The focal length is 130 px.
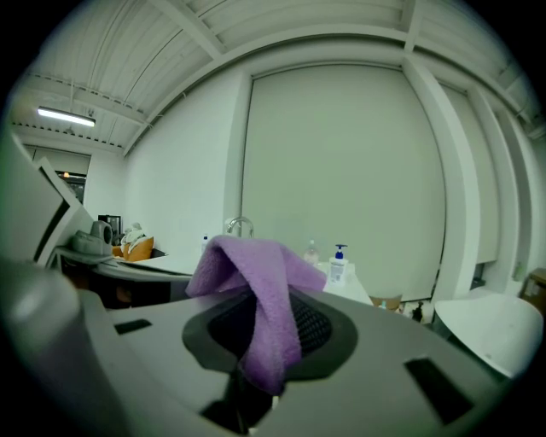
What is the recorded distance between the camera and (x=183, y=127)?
39.91 inches

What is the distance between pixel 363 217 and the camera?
2.285ft

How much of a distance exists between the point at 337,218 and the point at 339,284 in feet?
1.398

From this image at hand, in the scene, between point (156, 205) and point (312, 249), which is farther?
point (156, 205)

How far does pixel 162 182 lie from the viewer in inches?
42.42

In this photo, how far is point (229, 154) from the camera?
797 millimetres

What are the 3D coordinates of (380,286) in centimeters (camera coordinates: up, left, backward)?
(-44.1, -70.2, -65.4)

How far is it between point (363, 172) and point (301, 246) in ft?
2.031

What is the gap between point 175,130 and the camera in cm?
108.8

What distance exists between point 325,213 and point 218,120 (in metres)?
1.067

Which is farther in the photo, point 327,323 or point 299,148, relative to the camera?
point 299,148

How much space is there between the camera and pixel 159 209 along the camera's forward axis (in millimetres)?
1072

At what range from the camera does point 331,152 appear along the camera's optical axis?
74.5 cm

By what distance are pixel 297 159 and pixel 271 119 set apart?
1.388ft

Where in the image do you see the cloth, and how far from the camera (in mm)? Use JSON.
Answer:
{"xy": [255, 282], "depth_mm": 80}

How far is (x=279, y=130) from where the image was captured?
0.851 metres

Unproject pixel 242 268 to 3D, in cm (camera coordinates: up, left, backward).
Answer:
(-3.5, 2.3, -8.8)

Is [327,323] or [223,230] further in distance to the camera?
[223,230]
